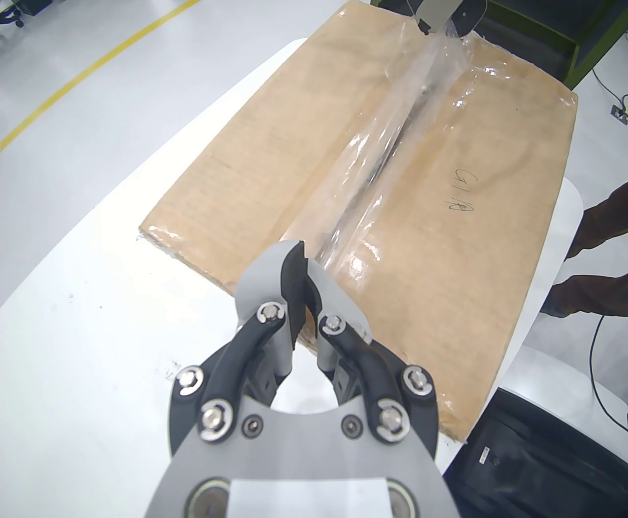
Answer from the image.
Input: How far does the camera sit from the spot at pixel (325, 297) in inches?
Output: approximately 4.1 inches
Input: What's the depth of the spot at pixel (315, 7) in this frame in inches?
Output: approximately 58.5 inches
Input: Camera distance of the spot at pixel (161, 285) in inches?
Output: approximately 12.4 inches
Input: Estimate the real-world distance between the spot at pixel (315, 7) and the spot at pixel (113, 112). Measure in inches.
Output: approximately 58.6 inches
Input: Estimate depth: the spot at pixel (113, 112). Measure in inches.
Output: approximately 49.8 inches
Input: Range to the spot at pixel (311, 408) in inches?
Output: approximately 10.5 inches
Input: Find the distance between the spot at pixel (346, 419) and the camera. Measure in inches.
Output: approximately 2.4 inches
Input: Range to the spot at pixel (423, 218) in inches?
Output: approximately 6.3 inches
